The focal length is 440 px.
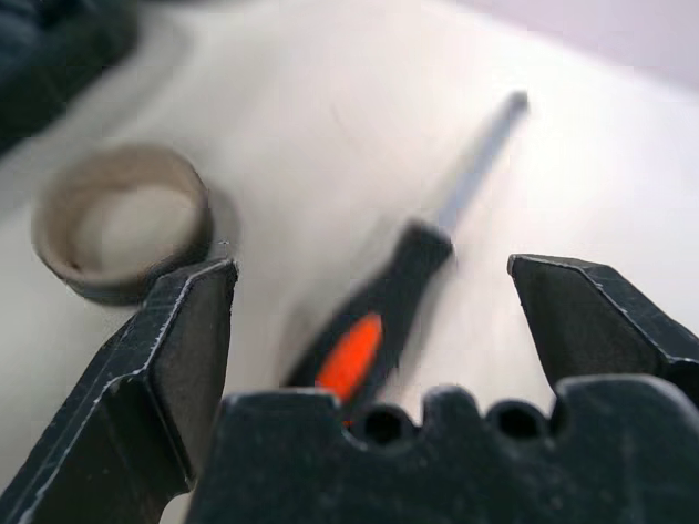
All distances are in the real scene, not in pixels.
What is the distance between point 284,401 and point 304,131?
0.448ft

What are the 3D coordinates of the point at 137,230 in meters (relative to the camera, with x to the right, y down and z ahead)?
(-0.068, -0.010, 0.140)

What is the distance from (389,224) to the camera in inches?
6.08

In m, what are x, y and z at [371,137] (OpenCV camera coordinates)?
(0.009, -0.049, 0.173)

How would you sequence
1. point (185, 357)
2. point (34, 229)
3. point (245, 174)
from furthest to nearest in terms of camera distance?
point (245, 174), point (34, 229), point (185, 357)

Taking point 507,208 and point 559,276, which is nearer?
point 559,276

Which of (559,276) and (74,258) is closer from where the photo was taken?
(559,276)

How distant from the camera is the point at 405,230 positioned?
0.153m

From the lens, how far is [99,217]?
140mm

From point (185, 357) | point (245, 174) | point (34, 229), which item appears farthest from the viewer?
point (245, 174)

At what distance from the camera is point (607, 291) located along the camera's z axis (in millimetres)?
71

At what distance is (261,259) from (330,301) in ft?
0.087

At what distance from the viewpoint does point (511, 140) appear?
0.584 ft

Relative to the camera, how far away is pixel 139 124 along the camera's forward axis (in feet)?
0.534

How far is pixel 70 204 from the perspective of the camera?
0.140 metres

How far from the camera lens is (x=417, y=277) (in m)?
0.138

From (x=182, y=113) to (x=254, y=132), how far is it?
2.9 centimetres

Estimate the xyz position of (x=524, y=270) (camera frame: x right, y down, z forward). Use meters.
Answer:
(0.039, 0.002, 0.097)

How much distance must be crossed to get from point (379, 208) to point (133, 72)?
0.115 meters

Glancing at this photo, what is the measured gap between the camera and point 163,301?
70 mm

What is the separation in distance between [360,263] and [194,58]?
11.6cm

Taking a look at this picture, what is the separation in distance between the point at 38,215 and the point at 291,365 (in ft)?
0.298

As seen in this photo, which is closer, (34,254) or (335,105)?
(34,254)
